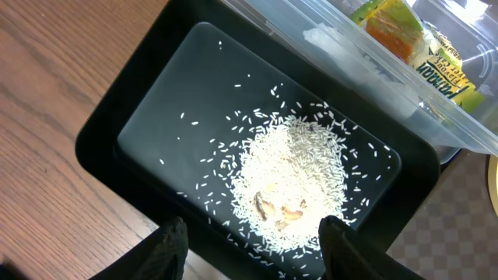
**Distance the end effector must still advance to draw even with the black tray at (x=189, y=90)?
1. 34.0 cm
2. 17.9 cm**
2. 17.9 cm

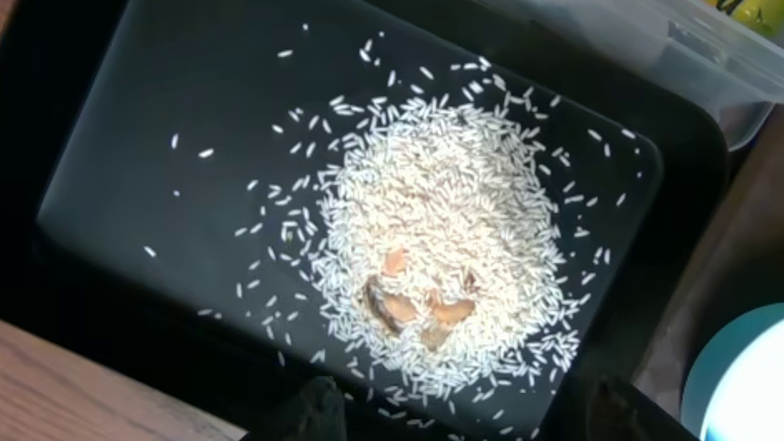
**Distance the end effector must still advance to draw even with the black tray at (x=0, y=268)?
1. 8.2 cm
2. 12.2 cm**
2. 12.2 cm

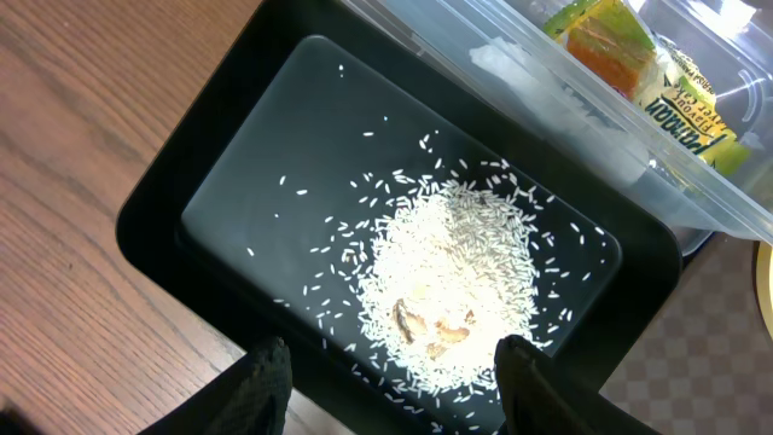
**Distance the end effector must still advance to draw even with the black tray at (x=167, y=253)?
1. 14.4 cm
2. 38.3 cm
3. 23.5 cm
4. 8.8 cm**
1. 14.4 cm

